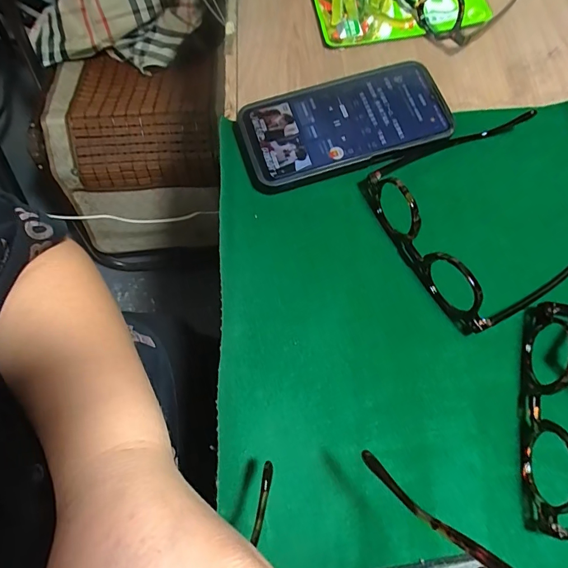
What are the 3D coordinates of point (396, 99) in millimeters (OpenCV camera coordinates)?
(94, -153, 326)

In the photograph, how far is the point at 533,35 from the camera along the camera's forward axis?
0.36 meters

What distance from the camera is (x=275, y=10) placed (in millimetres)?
388

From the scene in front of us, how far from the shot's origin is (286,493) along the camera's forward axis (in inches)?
9.94

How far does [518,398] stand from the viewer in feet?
0.86

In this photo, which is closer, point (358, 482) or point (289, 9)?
point (358, 482)

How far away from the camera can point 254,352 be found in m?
0.28

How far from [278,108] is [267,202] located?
78 millimetres

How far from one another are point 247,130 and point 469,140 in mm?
181

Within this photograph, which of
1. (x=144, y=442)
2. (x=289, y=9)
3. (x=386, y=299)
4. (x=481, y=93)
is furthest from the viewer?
(x=289, y=9)

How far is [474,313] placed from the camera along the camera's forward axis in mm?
261

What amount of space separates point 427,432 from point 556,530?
80 millimetres

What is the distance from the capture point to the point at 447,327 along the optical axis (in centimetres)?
28.2

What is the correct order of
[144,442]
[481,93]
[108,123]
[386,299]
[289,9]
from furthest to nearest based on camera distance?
[108,123]
[289,9]
[481,93]
[386,299]
[144,442]

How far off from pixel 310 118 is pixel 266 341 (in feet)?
0.60

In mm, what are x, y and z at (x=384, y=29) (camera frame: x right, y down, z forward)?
(96, -242, 371)

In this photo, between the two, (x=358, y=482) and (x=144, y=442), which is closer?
(x=144, y=442)

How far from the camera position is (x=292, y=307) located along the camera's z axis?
0.957 feet

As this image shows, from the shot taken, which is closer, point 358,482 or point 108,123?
point 358,482

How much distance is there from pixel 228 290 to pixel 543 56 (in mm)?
358

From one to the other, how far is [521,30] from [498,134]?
0.13 metres

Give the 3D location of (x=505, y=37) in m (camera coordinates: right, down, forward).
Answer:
(0.208, -0.231, 0.365)

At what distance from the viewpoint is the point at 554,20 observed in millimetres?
367
